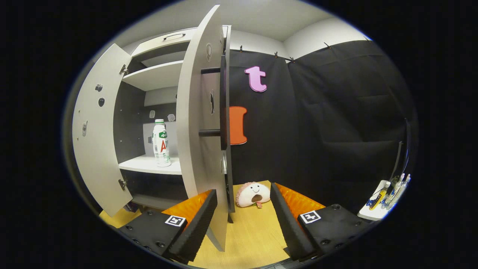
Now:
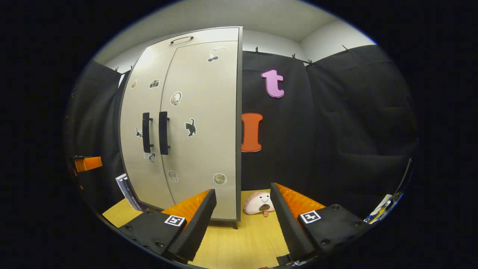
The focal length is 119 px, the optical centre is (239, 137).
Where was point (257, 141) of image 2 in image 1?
[243, 134]
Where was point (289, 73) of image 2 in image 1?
[272, 69]
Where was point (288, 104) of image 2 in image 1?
[270, 98]
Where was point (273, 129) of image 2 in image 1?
[257, 122]
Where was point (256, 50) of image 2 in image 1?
[240, 48]
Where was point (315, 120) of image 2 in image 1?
[297, 112]
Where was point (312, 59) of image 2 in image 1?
[293, 57]
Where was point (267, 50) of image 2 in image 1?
[251, 49]
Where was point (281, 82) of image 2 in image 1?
[264, 78]
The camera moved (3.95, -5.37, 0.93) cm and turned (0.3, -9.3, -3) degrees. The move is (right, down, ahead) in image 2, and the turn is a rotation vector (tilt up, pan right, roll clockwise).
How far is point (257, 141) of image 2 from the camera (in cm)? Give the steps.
Match in image 1: (243, 134)
Lens distortion: small
With the camera's turn undone = (243, 134) rotated by (-0.3, 9.3, 3) degrees = (263, 135)
Disparity in x = 263 − 257 = 6 px, too small to triangulate
Depth by eye ≈ 91.0 cm
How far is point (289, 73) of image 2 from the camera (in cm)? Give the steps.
Match in image 1: (272, 69)
Lens distortion: too large to triangulate
Depth by eye ≈ 90.6 cm
